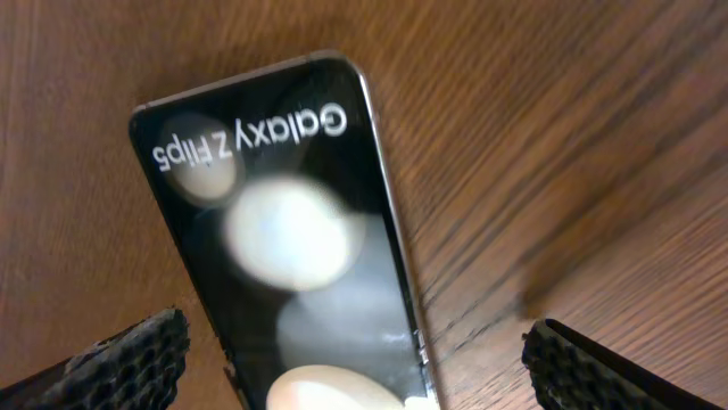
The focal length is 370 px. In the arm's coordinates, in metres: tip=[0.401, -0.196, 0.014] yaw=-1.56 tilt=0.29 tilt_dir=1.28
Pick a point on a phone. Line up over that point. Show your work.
Phone: pixel (258, 148)
Spot straight below the gripper: (373, 307)
Gap right in the image ~ -0.031 m
Gap up in the image ~ 0.044 m
Image right, in the arm's axes = (cos(yaw), sin(yaw)) = (cos(-1.56), sin(-1.56)) = (0.011, -1.000)
Image up, in the arm's axes = (-sin(yaw), cos(yaw)) = (1.000, 0.011)
Move = gap right * image right + gap up * image up = -0.031 * (0.011, -1.000) + 0.044 * (1.000, 0.011) = (0.044, 0.031) m
Target = tip + move = (0.401, -0.196) + (0.044, 0.031) = (0.445, -0.165) m
Length of the move = sqrt(0.044**2 + 0.031**2) = 0.054 m
Lined up already (within 0.02 m)? 0.054 >= 0.02, so no
